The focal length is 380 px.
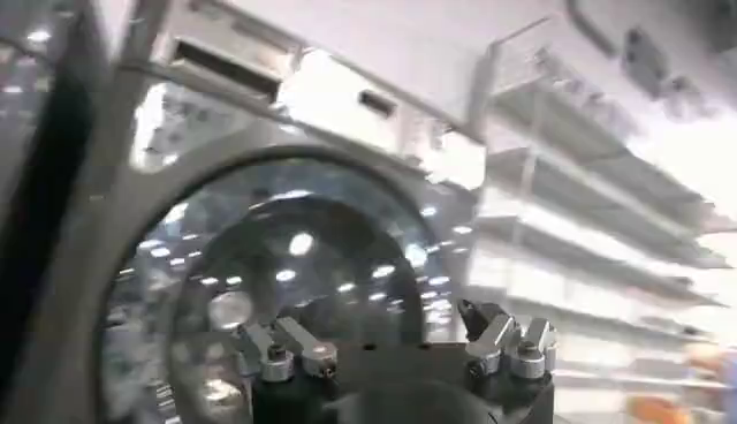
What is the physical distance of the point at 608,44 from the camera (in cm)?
292.1

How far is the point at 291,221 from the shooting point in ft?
2.046

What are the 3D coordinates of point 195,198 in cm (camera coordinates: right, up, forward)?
(-23.7, 2.8, 50.6)

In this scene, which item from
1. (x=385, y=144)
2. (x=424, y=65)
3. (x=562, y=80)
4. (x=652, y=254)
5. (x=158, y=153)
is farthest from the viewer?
(x=652, y=254)

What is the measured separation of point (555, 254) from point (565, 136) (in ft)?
2.406

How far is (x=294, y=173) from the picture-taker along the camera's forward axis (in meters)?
0.588

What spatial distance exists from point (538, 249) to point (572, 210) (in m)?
0.515

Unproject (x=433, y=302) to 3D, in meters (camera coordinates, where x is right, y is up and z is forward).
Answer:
(0.117, -0.161, 0.742)

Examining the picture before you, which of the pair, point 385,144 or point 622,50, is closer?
point 385,144

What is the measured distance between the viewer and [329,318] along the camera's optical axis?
673 mm

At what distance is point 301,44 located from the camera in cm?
57.3

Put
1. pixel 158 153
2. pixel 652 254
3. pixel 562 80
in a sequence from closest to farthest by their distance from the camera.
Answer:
pixel 158 153
pixel 562 80
pixel 652 254

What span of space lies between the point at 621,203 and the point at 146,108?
105.87 inches

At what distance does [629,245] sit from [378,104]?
331.3 centimetres

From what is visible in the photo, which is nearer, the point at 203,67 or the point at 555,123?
the point at 203,67

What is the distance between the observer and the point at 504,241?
6.442 ft

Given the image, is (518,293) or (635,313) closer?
(518,293)

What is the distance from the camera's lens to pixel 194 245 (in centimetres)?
51.3

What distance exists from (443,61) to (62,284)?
2.006 m

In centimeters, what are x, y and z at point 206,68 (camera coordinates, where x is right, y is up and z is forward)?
(-22.9, 20.7, 52.1)

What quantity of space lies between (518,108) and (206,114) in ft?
6.305

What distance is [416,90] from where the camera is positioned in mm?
1961

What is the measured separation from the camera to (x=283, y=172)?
578 mm
